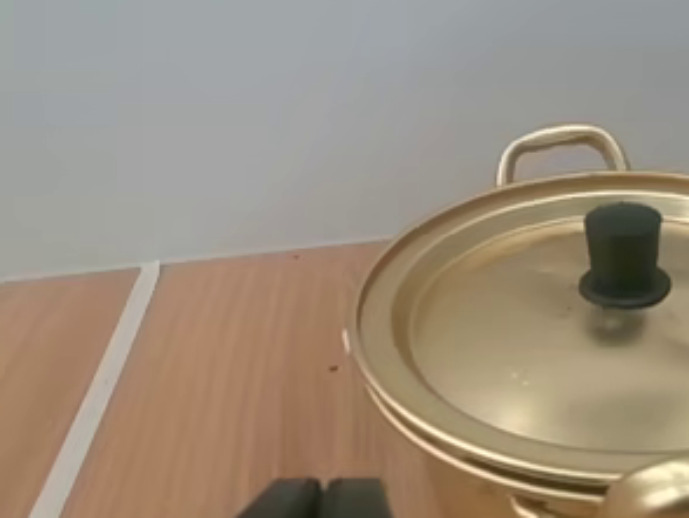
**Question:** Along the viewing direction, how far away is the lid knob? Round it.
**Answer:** approx. 11 inches

